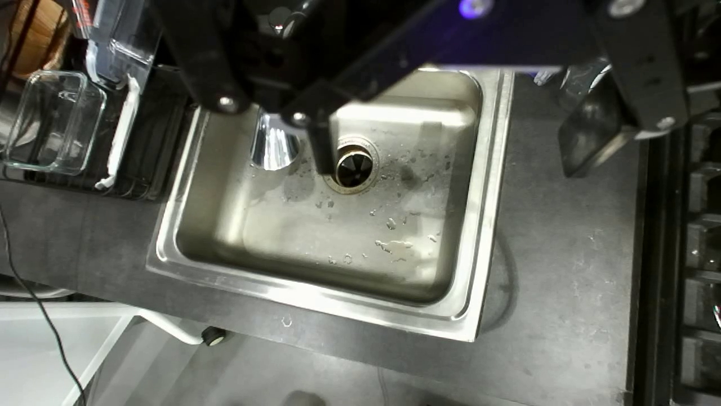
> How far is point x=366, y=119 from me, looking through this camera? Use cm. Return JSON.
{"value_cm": 44.7}
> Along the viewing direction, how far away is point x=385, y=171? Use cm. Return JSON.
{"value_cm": 43.7}
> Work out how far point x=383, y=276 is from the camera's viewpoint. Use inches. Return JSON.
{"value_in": 16.5}
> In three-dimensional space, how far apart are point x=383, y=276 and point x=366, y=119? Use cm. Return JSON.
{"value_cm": 16.9}
